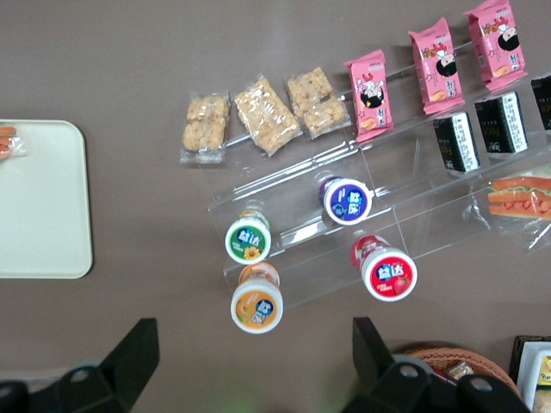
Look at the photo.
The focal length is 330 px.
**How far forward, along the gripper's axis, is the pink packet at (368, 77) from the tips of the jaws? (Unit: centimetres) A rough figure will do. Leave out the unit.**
34

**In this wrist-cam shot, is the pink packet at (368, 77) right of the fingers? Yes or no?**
yes

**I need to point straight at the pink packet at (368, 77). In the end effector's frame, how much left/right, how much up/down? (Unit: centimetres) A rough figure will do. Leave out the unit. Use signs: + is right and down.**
13, -20

